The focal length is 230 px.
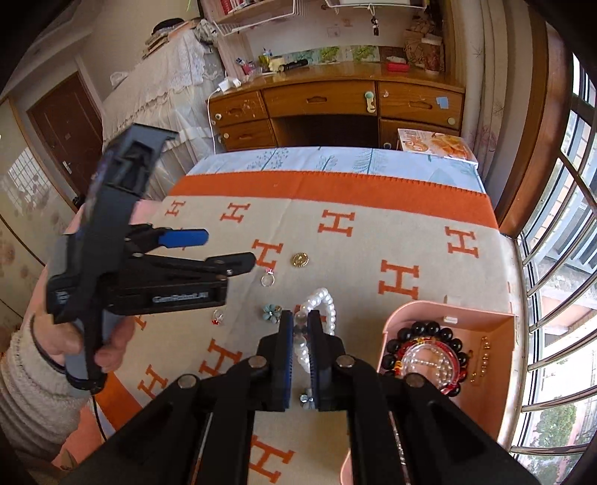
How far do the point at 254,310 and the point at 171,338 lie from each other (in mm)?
127

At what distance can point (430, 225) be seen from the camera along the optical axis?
26.9cm

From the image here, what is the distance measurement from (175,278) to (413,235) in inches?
10.51

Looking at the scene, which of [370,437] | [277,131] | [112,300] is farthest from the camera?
[277,131]

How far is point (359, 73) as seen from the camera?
0.650m

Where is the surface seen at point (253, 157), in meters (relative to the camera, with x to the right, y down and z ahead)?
(-0.103, -0.228, 0.479)

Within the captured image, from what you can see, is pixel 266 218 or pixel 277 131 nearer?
pixel 266 218

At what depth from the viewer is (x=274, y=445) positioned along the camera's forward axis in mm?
164

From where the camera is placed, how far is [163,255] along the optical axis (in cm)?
35.5

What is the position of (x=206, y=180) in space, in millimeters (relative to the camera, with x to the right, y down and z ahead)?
(-209, -174, 467)

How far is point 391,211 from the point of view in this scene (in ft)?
0.975

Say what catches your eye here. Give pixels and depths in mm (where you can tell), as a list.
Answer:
- white pearl bracelet (323, 302)
- small teal trinket (306, 397): 186 mm
- pink jewelry box (481, 320): 159 mm

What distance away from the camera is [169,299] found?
115 mm

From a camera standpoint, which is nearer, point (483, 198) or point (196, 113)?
point (483, 198)

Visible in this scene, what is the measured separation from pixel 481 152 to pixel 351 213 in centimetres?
79.0

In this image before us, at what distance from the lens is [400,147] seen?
580 mm

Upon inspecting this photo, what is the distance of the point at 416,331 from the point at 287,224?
0.730 ft

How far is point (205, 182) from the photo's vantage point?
46.3 centimetres
